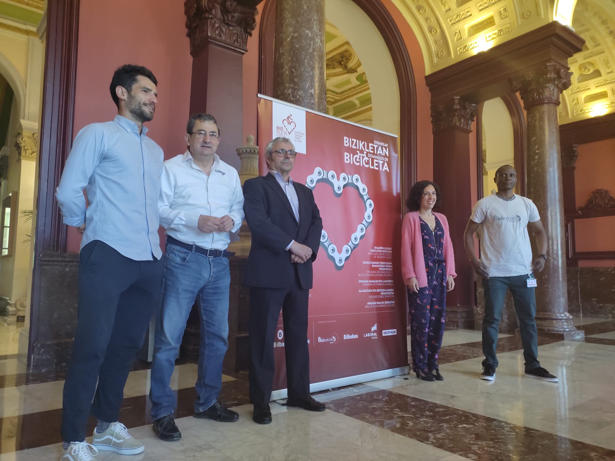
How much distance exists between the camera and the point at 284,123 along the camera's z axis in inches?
112

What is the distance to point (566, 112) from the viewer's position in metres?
10.5

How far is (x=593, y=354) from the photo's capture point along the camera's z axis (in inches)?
178

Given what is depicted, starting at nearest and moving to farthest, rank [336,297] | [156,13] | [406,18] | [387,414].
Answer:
[387,414] < [336,297] < [156,13] < [406,18]

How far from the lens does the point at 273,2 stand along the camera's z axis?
18.7 feet

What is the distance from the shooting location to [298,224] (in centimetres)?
258

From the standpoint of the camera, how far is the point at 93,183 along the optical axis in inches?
73.4

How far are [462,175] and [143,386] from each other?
19.5ft

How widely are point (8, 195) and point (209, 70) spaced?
25.2 feet

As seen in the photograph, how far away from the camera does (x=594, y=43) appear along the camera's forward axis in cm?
902

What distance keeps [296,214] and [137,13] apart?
3.18 metres

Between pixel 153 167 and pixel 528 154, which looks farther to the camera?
pixel 528 154

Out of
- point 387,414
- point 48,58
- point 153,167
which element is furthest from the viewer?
point 48,58

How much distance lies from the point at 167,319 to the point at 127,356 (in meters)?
0.29

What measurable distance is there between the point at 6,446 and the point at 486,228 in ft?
10.8

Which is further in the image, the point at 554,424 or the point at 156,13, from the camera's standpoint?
the point at 156,13

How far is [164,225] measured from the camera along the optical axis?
221 cm

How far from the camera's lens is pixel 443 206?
24.3ft

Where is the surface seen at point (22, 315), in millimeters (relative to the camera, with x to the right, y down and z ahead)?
(-4696, 1400, 7441)

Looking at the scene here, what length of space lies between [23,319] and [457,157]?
7.40m

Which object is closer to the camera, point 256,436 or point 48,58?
point 256,436

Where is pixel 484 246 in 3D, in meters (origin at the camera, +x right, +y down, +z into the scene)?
(1.39, 0.12, 3.55)

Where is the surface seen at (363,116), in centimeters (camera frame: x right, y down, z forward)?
(185, -380, 1504)
